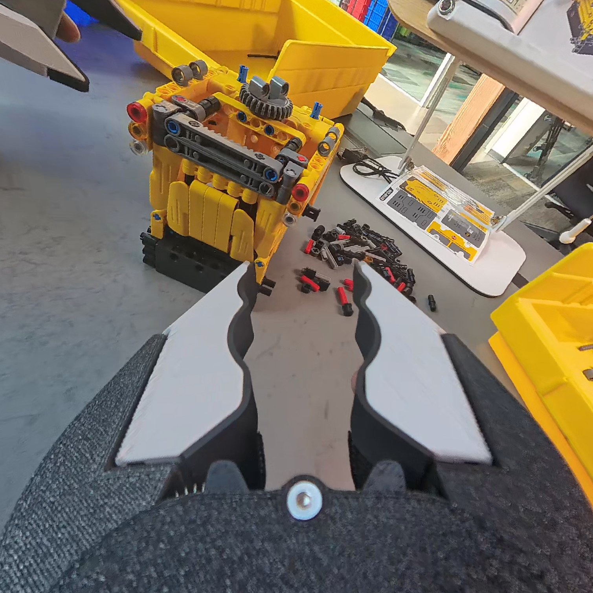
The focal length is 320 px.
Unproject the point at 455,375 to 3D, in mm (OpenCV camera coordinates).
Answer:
(40, 20, 78)

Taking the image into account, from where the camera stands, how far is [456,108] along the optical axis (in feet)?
13.442

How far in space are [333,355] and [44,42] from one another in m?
0.218

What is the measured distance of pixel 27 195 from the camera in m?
0.213

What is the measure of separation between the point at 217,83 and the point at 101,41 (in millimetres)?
335

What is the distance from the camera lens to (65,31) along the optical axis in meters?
0.225

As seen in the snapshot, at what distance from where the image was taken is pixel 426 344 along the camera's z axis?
87 mm

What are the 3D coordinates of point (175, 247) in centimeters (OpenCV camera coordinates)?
(-7.1, -2.8, 19.2)

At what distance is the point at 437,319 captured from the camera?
0.264 m

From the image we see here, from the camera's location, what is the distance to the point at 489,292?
0.308 m

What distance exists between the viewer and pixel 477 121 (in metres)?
2.125

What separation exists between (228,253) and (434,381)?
0.143 metres

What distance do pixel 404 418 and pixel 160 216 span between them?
0.170 m

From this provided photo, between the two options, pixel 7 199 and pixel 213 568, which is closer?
pixel 213 568

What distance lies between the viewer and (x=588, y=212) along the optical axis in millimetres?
1632

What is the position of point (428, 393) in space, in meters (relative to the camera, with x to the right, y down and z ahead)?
(0.031, 0.023, 0.073)

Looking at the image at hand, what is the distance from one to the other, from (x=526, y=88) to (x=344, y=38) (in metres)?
0.340

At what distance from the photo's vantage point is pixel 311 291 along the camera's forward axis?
0.239 m

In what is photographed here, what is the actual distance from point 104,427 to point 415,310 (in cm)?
8.8
